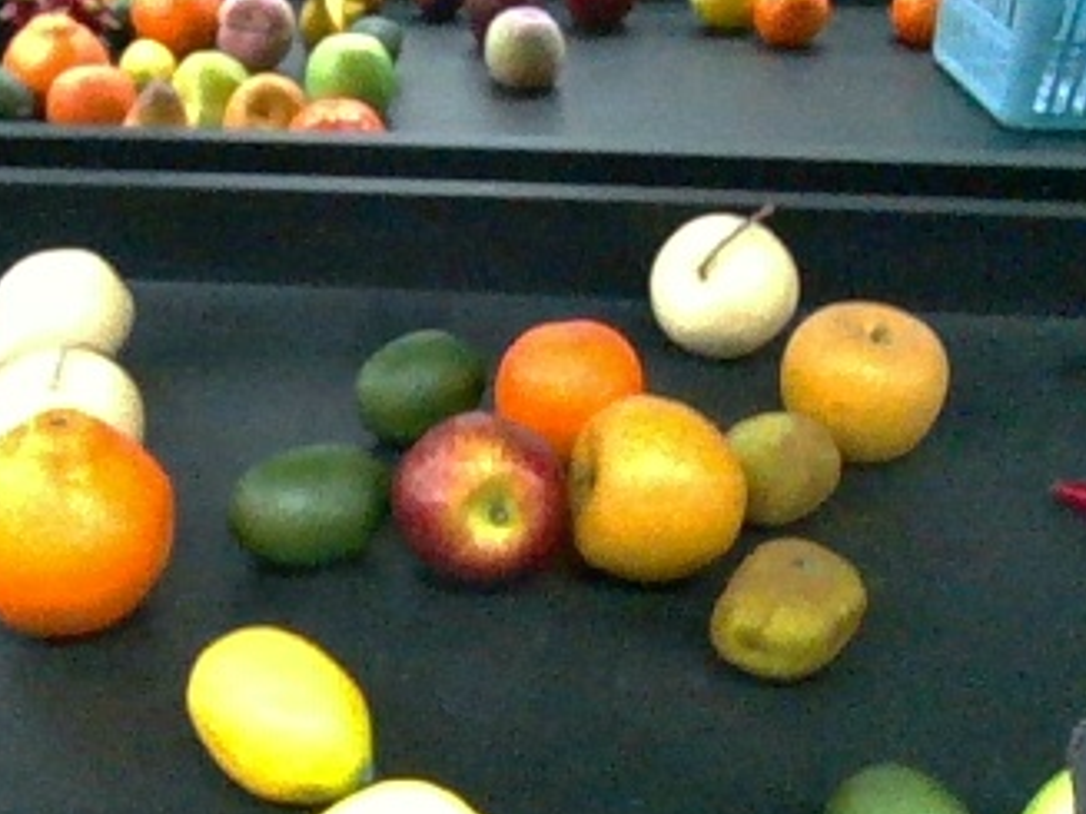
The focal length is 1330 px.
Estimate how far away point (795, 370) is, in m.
0.753
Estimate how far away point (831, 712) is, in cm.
57.6
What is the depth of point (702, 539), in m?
0.634
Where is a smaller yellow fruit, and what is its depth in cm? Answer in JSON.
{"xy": [277, 709], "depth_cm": 51.8}
